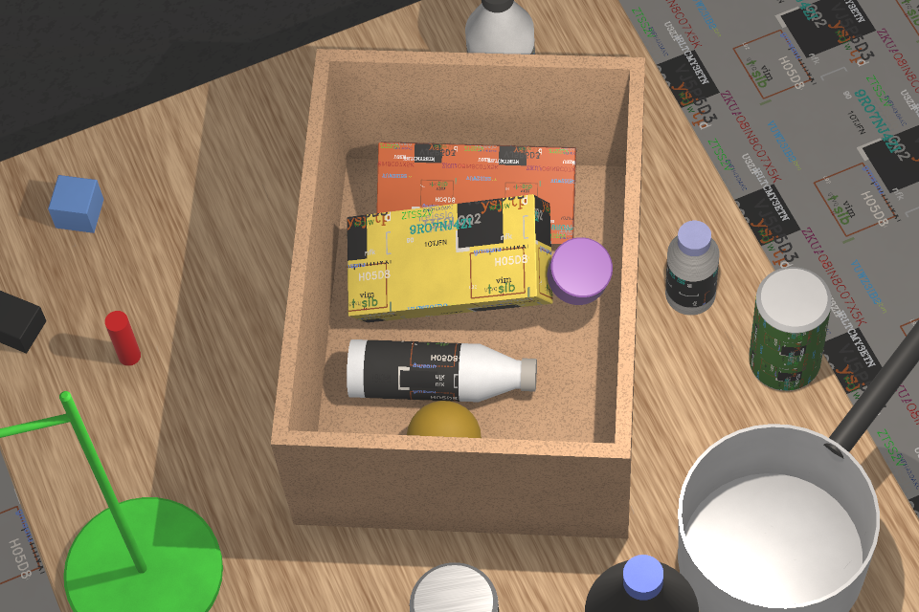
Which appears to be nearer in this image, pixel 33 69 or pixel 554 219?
pixel 554 219

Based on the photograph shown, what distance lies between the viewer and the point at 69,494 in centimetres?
216.0

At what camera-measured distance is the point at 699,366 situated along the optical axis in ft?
7.180

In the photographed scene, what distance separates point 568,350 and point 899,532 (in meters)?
0.344

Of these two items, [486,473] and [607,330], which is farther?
[607,330]

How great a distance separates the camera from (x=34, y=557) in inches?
112.94

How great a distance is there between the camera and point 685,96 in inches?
123.50

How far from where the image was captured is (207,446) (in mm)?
2176

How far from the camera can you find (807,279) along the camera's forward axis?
2.087m

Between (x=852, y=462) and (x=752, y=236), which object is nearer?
(x=852, y=462)

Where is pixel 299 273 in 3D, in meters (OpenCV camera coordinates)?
(-0.139, -0.029, 2.062)

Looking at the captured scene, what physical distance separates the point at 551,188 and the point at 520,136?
0.074 meters

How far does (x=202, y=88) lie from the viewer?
2.365 m

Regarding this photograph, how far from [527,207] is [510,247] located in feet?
0.128

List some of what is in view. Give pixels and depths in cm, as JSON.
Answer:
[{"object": "cylinder", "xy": [123, 338], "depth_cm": 217.2}, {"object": "box", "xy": [449, 259], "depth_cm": 215.1}]

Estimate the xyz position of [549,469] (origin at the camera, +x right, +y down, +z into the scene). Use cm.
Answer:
(7.5, 13.7, 199.1)

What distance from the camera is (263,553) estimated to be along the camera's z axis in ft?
6.963

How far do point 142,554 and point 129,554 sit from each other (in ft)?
0.037
